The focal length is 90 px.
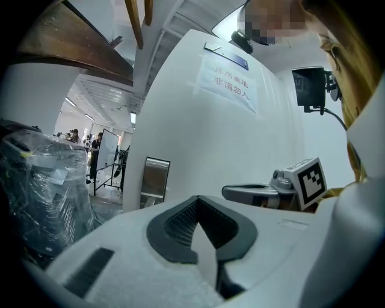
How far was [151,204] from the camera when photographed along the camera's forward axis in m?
0.226

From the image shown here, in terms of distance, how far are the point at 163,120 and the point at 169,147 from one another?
85 mm

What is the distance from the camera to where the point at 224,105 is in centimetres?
31.2

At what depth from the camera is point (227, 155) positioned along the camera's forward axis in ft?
1.004

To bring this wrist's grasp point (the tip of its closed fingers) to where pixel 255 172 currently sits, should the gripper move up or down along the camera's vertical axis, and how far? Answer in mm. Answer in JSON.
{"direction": "down", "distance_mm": 32}

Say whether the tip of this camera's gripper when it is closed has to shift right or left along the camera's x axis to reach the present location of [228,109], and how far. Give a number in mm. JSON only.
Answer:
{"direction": "right", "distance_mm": 124}

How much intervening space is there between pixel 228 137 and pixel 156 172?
262mm

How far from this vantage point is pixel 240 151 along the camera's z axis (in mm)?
320

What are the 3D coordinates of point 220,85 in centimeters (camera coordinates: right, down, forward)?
(10.9, -27.1, 31.3)

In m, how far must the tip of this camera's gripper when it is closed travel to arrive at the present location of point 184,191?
0.174

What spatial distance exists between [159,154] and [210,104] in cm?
24.3

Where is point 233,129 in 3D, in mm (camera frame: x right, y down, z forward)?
(149, -87, 317)

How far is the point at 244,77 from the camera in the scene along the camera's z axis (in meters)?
0.356

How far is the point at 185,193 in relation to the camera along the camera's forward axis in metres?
0.266

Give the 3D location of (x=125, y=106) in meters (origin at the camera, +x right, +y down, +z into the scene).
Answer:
(-1.822, -1.217, 1.934)

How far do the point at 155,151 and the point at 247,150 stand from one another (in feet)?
1.095

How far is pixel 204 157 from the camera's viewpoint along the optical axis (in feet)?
0.935

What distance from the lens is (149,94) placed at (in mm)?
249

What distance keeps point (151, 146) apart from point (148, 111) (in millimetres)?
110

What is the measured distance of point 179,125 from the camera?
0.270 metres

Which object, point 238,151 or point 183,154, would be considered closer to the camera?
point 183,154

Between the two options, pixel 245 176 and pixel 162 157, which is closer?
pixel 162 157

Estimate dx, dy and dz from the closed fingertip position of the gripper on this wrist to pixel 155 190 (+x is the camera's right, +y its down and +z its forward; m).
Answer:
(-0.116, 0.054, 0.123)

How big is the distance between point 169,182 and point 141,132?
0.563ft

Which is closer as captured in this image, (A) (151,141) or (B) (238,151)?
(A) (151,141)
